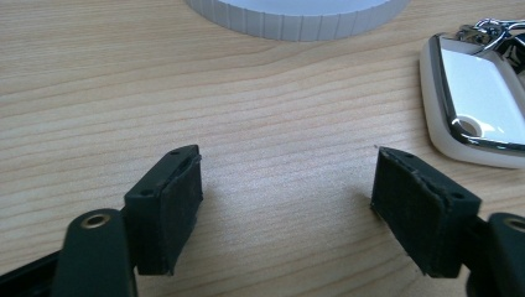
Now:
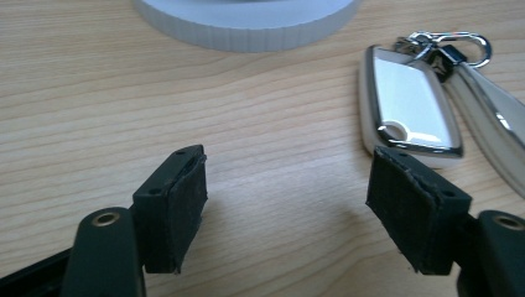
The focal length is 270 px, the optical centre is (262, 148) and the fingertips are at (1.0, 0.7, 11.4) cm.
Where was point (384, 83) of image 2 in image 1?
[452, 75]
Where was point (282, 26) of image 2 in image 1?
[338, 13]
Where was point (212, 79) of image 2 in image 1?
[263, 69]
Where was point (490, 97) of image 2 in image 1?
out of view
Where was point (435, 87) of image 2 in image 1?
[510, 79]
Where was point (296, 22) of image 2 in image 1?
[353, 9]
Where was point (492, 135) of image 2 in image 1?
out of view
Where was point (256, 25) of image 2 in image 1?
[312, 12]
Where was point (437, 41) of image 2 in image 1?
[508, 29]
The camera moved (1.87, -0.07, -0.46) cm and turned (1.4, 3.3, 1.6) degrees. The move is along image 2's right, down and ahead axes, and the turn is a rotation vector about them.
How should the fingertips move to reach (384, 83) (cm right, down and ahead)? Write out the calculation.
Same point in image 1: (452, 75)
Lens distortion: small
With the camera's turn undone = (452, 75) rotated by (-1.4, -3.3, -1.6) degrees = (427, 80)
Parallax in x = 427 - 384 = 43 px
Pixels from centre = 427 - 262 = 165 px
Depth = (focal length * move right - pixels from centre * move ahead) / parallax = (270 * 1.87 - 165 * (-0.46)) / 43 = (504.9 - (-75.9)) / 43 = 580.8 / 43 = 13.5 cm
Right of the camera = (x - centre x) * depth / focal length = (384 - 262) * 13.5 / 270 = 6.1 cm
Down from the camera = (y - centre y) * depth / focal length = (83 - 148) * 13.5 / 270 = -3.2 cm
From the fingertips = (right, down, depth) - fingertips = (6.1, -3.2, 13.5) - (1.0, 0.7, 11.4) = (5.1, -3.9, 2.1) cm
If I closed now, would that point be between the fingertips? no
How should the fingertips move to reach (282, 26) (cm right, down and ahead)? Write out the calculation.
Same point in image 1: (338, 13)
Lens distortion: small
With the camera's turn undone = (338, 13) rotated by (-1.4, -3.3, -1.6) degrees = (317, 21)
Parallax in x = 317 - 282 = 35 px
Pixels from centre = 317 - 262 = 55 px
Depth = (focal length * move right - pixels from centre * move ahead) / parallax = (270 * 1.87 - 55 * (-0.46)) / 35 = (504.9 - (-25.3)) / 35 = 530.2 / 35 = 15.1 cm
Right of the camera = (x - centre x) * depth / focal length = (282 - 262) * 15.1 / 270 = 1.1 cm
Down from the camera = (y - centre y) * depth / focal length = (26 - 148) * 15.1 / 270 = -6.8 cm
From the fingertips = (right, down, depth) - fingertips = (1.1, -6.8, 15.1) - (1.0, 0.7, 11.4) = (0.1, -7.5, 3.7) cm
If I closed now, would that point be between the fingertips? no
